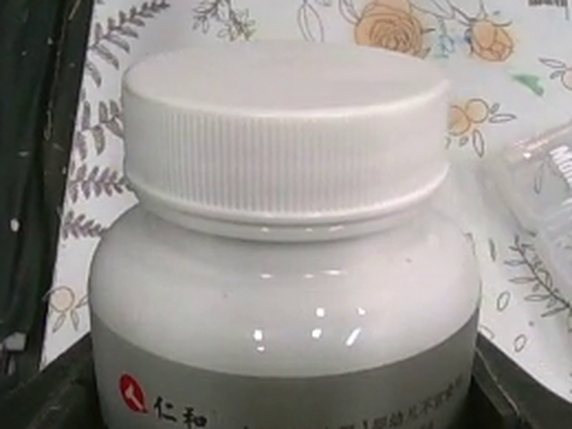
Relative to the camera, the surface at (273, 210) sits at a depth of 9.3 cm.
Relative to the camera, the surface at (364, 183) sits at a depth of 9.3 cm.
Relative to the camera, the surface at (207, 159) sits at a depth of 9.2 cm.
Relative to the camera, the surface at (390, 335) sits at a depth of 9.6 cm.
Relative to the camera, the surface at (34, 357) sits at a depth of 28.6 cm.
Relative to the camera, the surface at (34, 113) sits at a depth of 31.9 cm.
